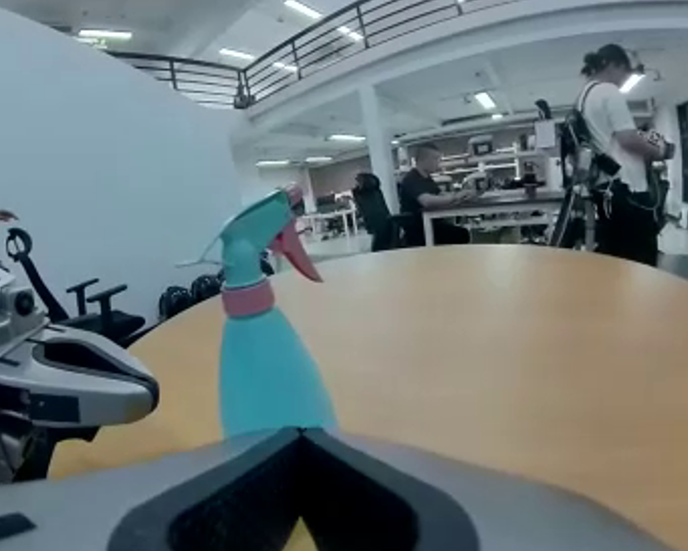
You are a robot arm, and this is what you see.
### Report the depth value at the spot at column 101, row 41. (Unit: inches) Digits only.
113

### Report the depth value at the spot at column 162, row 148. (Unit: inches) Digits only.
91

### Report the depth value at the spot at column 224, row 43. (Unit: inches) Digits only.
148

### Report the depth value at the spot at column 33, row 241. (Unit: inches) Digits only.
53

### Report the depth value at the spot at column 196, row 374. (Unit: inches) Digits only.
14

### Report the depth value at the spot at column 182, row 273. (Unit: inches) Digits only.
100

